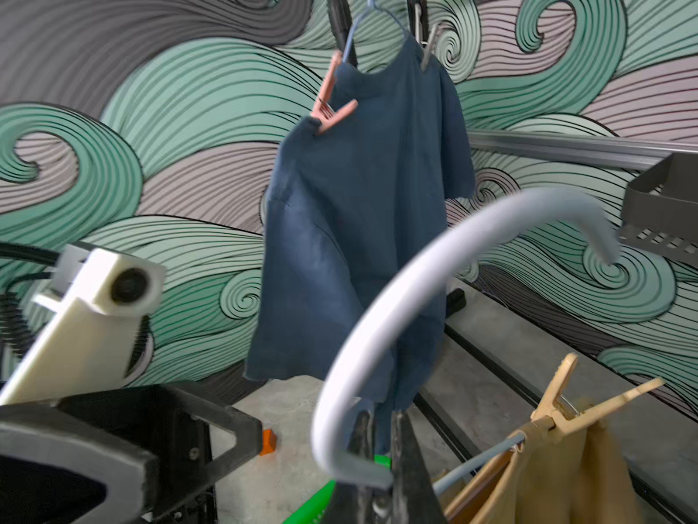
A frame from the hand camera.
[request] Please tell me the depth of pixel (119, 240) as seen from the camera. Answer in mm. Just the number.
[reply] 567
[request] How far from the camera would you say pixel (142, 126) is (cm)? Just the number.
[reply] 52.0
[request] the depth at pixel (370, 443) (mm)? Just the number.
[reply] 85
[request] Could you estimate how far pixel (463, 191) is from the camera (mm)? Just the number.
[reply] 570
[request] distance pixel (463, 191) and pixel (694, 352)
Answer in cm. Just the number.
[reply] 43.7
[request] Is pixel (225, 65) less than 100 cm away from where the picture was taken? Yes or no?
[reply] Yes
